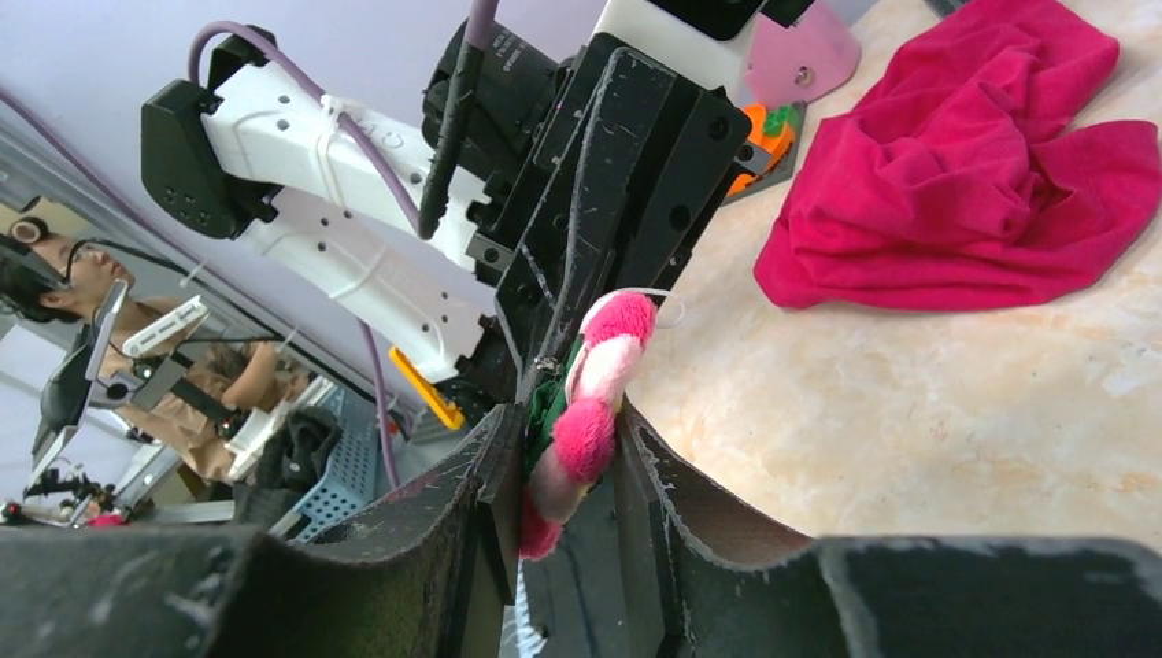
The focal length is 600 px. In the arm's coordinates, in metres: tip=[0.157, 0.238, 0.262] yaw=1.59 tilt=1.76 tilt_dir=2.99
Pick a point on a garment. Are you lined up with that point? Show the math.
Garment: pixel (962, 211)
Where the gripper would land if lowered vertically: (565, 414)
Error right in the image ≈ 0.152 m
Error up in the image ≈ 0.221 m
Image right, in the arm's axes = (cos(yaw), sin(yaw)) = (cos(1.59), sin(1.59)) = (-0.019, 1.000)
Image up, in the arm's axes = (-sin(yaw), cos(yaw)) = (-1.000, -0.019)
Move = error right × image right + error up × image up = 0.152 × (-0.019, 1.000) + 0.221 × (-1.000, -0.019) = (-0.224, 0.148) m
Target = tip + move = (0.157, 0.238) + (-0.224, 0.148) = (-0.067, 0.386) m
Distance to move = √((-0.224)² + 0.148²) = 0.268 m
Lined up (within 0.02 m)? 0.268 ≥ 0.02, so no
